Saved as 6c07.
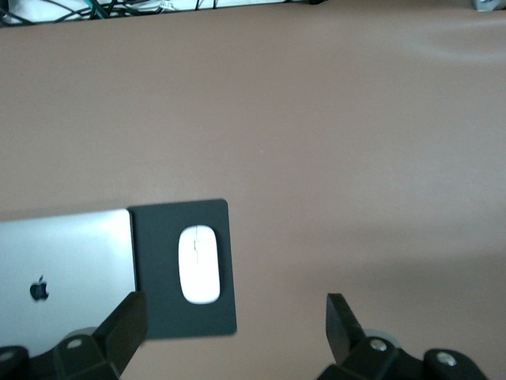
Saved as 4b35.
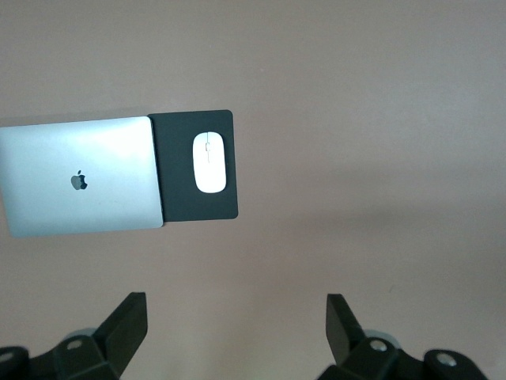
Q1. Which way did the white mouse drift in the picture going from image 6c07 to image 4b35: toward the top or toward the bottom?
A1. toward the top

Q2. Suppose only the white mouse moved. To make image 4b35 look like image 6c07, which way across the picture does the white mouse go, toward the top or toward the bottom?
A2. toward the bottom

